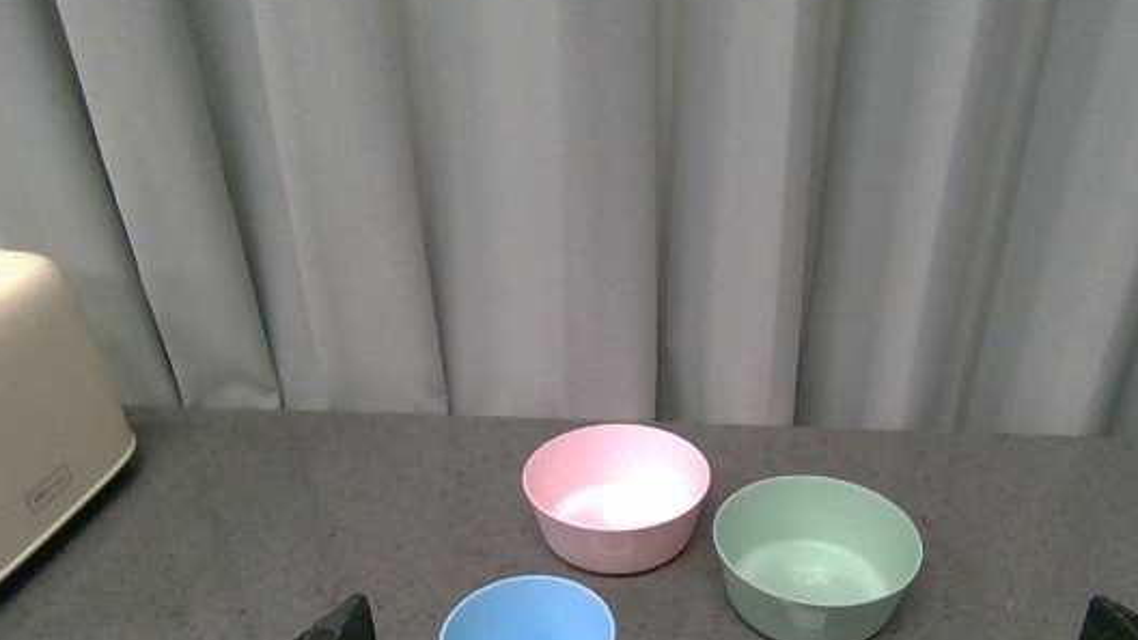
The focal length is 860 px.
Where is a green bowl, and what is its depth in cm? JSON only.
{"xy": [822, 554], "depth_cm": 54.5}
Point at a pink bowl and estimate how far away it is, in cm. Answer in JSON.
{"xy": [617, 490], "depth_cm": 60.9}
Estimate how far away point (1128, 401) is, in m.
0.715
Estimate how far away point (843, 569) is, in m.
0.534
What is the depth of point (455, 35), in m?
0.569
